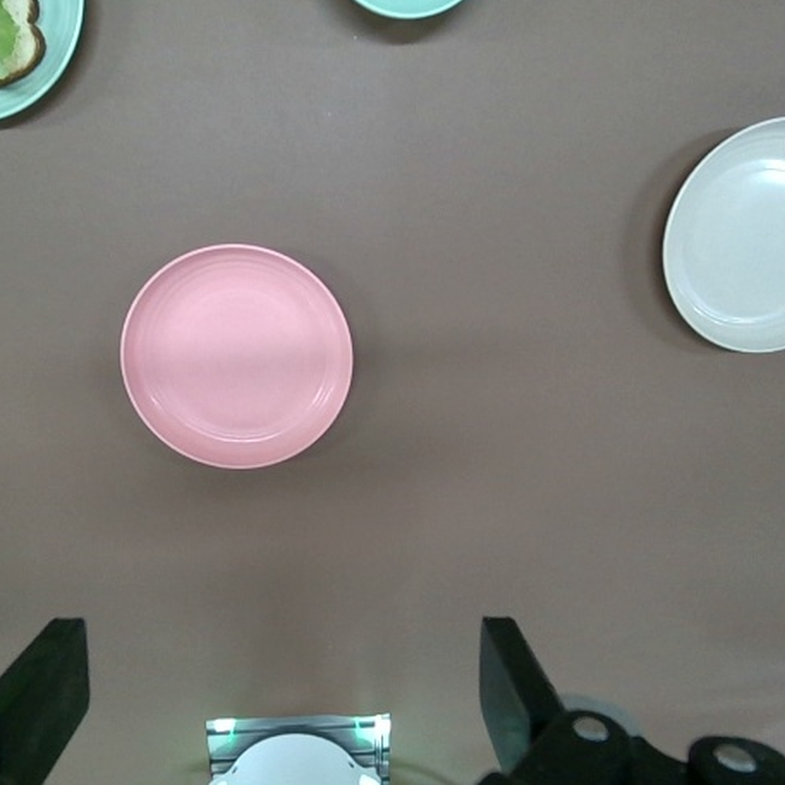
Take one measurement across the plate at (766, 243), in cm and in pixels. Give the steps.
Actual size ~ 19.8 cm
Edges: (767, 121), (767, 351)
Size in the image = 351 - 121 = 230 px
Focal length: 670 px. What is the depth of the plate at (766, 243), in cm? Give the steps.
Distance from the camera = focal length * actual size / size in the image = 670 * 19.8 / 230 = 57.7 cm
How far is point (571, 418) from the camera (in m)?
0.62
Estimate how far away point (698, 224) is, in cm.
57.1
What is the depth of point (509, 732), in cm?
12.4
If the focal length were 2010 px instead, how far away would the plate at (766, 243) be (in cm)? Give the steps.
Distance from the camera = focal length * actual size / size in the image = 2010 * 19.8 / 230 = 173.0 cm
